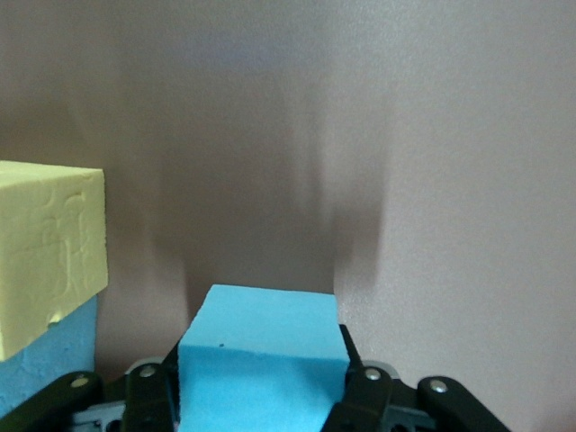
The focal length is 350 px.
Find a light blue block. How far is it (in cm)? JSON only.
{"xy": [263, 355], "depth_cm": 11.5}
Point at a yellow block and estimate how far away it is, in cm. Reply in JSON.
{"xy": [52, 222], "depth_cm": 13.1}
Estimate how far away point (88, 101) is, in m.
0.155
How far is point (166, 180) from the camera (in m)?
0.161
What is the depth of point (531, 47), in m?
0.144
